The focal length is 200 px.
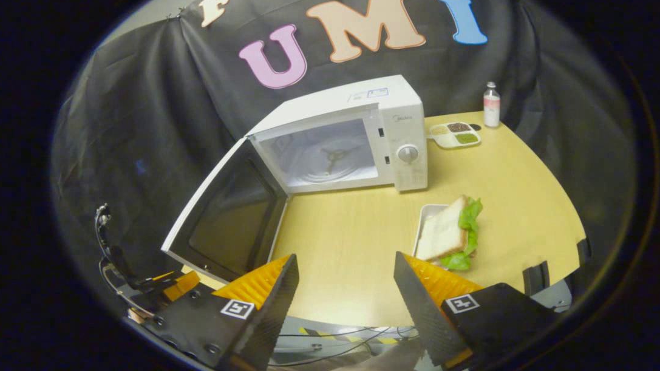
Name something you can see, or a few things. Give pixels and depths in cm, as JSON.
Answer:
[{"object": "small white tray", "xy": [424, 218], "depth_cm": 36.4}, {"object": "sectioned dish", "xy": [455, 134], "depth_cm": 51.7}, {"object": "bottle", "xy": [491, 105], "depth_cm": 41.8}, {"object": "white microwave", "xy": [348, 136], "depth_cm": 68.2}, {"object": "sandwich", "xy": [448, 233], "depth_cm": 24.9}]

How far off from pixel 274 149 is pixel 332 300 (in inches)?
17.87

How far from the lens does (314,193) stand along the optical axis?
22.74 inches

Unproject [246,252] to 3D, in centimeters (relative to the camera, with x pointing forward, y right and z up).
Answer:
(37.8, -18.3, -16.7)

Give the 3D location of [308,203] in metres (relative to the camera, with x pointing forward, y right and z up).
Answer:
(0.556, -0.061, -0.057)

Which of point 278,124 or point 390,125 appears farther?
point 278,124

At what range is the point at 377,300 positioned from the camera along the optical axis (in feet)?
0.939

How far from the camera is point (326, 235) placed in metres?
0.447

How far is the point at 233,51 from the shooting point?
1.829 feet

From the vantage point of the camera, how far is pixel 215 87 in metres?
0.703

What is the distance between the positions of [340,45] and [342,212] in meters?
0.629

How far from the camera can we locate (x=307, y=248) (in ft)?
1.434

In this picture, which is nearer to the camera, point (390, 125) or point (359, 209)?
point (390, 125)

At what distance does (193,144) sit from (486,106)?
3.973ft

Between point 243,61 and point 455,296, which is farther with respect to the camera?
point 243,61

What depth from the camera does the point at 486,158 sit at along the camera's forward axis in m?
0.411

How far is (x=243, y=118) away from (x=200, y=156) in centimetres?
29.9

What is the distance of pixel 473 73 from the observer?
45.6cm
